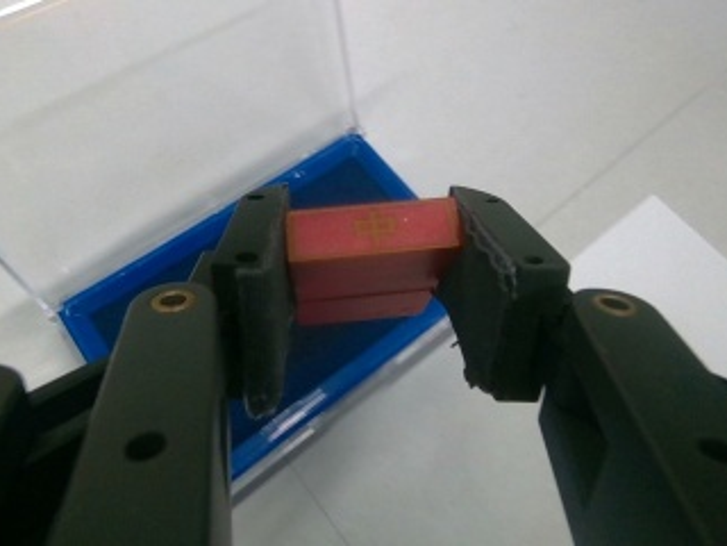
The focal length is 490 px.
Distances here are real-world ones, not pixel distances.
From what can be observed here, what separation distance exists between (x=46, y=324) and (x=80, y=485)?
0.512 ft

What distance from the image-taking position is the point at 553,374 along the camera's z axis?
84 mm

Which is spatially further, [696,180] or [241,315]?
[696,180]

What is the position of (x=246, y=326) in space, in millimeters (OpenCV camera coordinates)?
(-20, 9, 82)

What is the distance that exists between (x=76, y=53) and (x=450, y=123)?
0.181 m

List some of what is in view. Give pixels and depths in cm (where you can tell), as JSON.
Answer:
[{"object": "blue case", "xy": [148, 285]}, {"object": "red rectangular block", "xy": [369, 244], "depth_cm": 10.1}, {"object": "clear lid", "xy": [114, 123]}]

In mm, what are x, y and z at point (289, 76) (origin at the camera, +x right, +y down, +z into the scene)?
(-36, -94, 234)

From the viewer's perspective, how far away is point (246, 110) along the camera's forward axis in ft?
0.734

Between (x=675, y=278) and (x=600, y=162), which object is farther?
(x=600, y=162)

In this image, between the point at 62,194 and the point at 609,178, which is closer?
the point at 62,194

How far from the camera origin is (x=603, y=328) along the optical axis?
7.4 cm

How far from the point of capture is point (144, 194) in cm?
20.1

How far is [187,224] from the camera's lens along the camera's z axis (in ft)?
0.648

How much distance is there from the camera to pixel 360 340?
0.172 metres

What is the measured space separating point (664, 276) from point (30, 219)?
0.262m

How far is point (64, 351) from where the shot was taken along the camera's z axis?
0.172 meters

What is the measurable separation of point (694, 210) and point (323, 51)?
187 mm

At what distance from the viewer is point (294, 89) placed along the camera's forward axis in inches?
9.12
